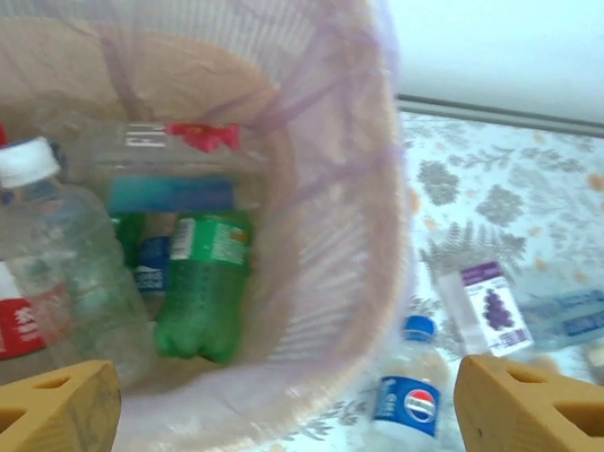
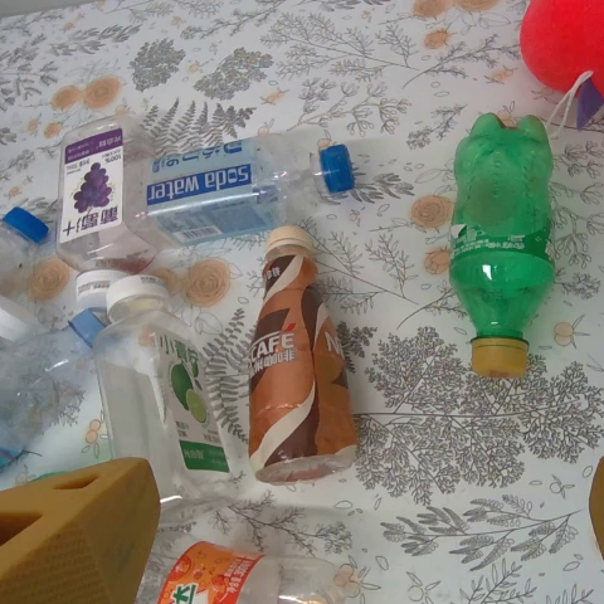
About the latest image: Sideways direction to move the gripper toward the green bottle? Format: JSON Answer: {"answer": "right"}
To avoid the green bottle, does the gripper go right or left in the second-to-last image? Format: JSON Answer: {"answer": "right"}
